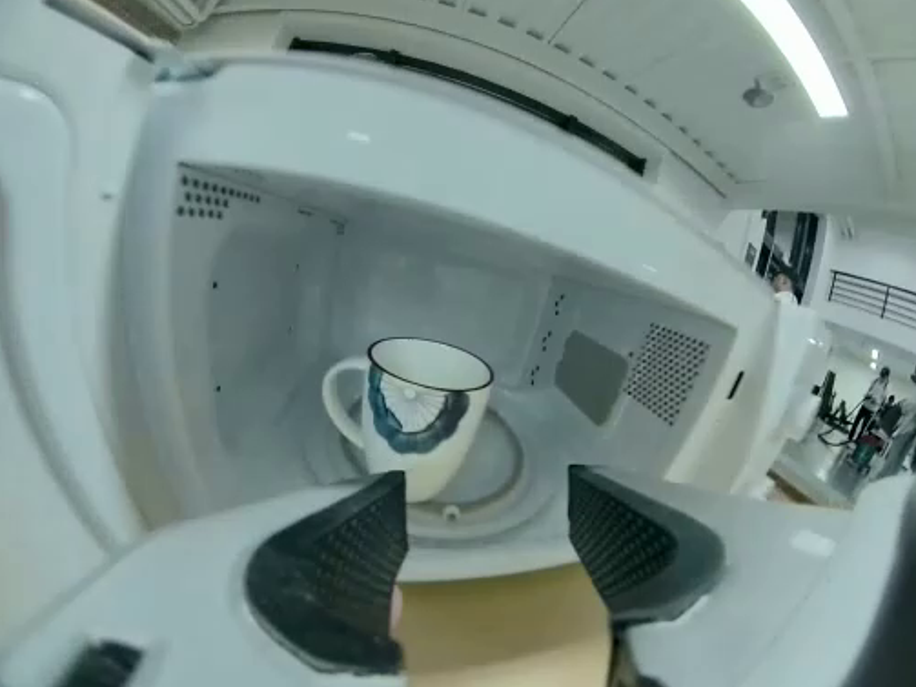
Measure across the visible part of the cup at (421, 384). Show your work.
Real size: about 8.9 cm
Opposite edges: (365, 454), (452, 347)
Size in pixels = sqrt((452 - 365)^2 + (454 - 347)^2) = 138 px
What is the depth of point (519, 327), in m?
0.41
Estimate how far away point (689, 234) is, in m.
0.10
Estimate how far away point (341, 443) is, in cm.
19.8
